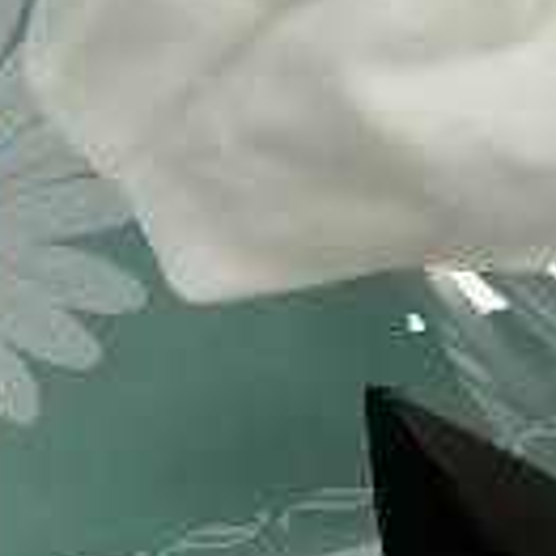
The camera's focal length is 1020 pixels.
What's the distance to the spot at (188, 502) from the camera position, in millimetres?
Around 278 millimetres.
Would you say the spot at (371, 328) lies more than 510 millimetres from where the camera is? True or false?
False.
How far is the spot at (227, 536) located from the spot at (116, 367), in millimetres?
Around 66 millimetres.
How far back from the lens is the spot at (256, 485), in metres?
Around 0.283 metres.
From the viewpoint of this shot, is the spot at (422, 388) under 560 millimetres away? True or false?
True.
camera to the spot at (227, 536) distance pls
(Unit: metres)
Around 0.287 metres.
